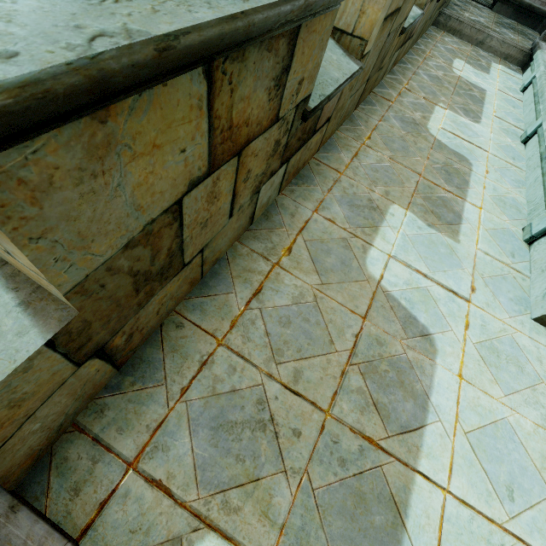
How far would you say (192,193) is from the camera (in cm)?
147

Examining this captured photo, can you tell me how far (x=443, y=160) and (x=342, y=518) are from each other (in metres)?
4.94

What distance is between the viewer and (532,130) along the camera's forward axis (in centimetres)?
536

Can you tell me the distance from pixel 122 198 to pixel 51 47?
1.61 ft

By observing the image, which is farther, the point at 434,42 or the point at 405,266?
the point at 434,42

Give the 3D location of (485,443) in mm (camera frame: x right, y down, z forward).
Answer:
(1716, 1372, 2201)

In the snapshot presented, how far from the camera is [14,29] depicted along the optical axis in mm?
586

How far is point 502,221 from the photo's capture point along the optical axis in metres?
3.91

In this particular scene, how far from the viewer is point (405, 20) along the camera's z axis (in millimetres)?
4246

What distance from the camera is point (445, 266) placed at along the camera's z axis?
3.16m

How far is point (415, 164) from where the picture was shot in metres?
4.18

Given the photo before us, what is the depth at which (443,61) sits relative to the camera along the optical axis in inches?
281

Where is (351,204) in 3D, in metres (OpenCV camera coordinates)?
(0.98, -0.85, 3.39)

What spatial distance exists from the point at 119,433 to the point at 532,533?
116 inches

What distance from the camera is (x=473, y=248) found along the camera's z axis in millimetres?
3438

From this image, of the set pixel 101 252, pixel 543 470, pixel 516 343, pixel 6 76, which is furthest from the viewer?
pixel 516 343

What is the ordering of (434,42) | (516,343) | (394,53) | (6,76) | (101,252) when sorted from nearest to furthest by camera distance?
(6,76) → (101,252) → (516,343) → (394,53) → (434,42)

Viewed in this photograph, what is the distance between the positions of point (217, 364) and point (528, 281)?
385cm

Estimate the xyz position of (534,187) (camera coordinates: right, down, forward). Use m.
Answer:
(4.22, -1.38, 4.40)

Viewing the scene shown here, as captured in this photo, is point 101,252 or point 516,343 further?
point 516,343

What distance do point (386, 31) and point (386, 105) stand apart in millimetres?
1702

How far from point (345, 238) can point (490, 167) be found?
3661 millimetres

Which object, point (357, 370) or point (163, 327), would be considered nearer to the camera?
point (163, 327)
